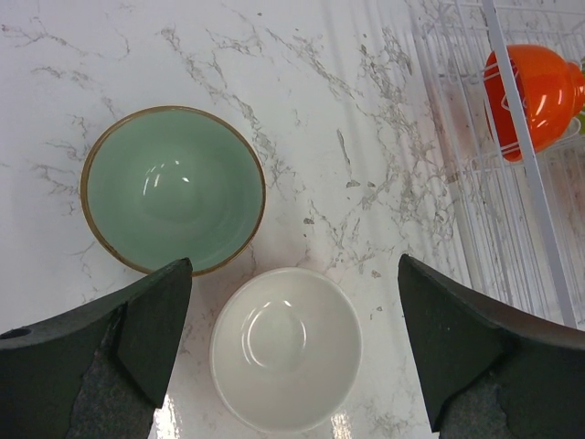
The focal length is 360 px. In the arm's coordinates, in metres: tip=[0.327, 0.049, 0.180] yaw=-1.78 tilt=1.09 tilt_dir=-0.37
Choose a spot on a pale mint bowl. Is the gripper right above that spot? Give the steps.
Pale mint bowl: at (172, 187)
Where the gripper would land: (239, 278)
Offset right in the image ≈ -0.058 m
Offset up in the image ≈ 0.070 m
Image right, in the arm's axes = (cos(yaw), sin(yaw)) = (cos(-1.78), sin(-1.78)) = (-0.208, -0.978)
Image up, in the arm's axes = (-sin(yaw), cos(yaw)) = (0.978, -0.208)
Move = offset right · image right + offset up · image up = -0.058 · (-0.208, -0.978) + 0.070 · (0.978, -0.208) = (0.081, 0.042) m
New position = tip + move = (0.327, 0.049) + (0.081, 0.042) = (0.408, 0.091) m
Length of the move = √(0.081² + 0.042²) = 0.091 m
Lined up (within 0.02 m)? 0.091 ≥ 0.02, so no
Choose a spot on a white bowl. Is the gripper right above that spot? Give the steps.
White bowl: at (285, 347)
Where the gripper would land: (239, 278)
Offset right in the image ≈ 0.039 m
Offset up in the image ≈ -0.057 m
Image right, in the arm's axes = (cos(yaw), sin(yaw)) = (cos(-1.78), sin(-1.78)) = (-0.208, -0.978)
Image up, in the arm's axes = (-sin(yaw), cos(yaw)) = (0.978, -0.208)
Move = offset right · image right + offset up · image up = 0.039 · (-0.208, -0.978) + (-0.057) · (0.978, -0.208) = (-0.064, -0.026) m
New position = tip + move = (0.327, 0.049) + (-0.064, -0.026) = (0.263, 0.023) m
Length of the move = √((-0.064)² + (-0.026)²) = 0.069 m
Lined up (within 0.02 m)? 0.069 ≥ 0.02, so no
